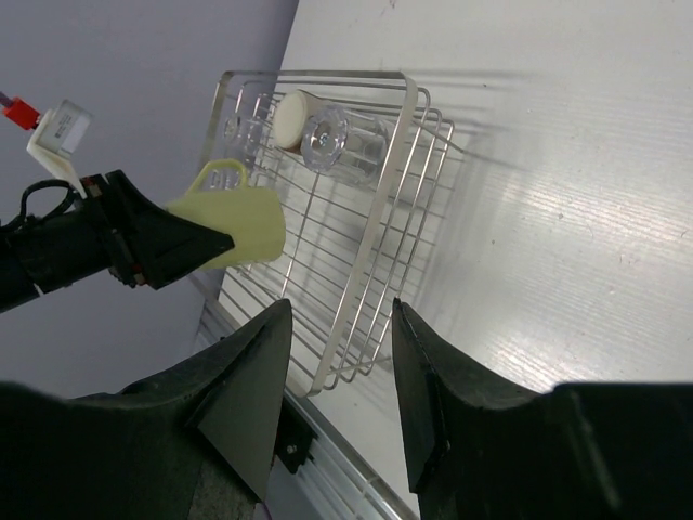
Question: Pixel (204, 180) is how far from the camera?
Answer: About 45.3 cm

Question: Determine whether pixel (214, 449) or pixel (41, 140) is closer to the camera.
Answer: Pixel (214, 449)

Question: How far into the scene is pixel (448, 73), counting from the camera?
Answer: About 45.3 cm

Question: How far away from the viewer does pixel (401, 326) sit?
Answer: About 12.1 cm

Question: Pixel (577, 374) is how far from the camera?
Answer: About 32.6 cm

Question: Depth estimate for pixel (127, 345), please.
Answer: About 76.1 cm

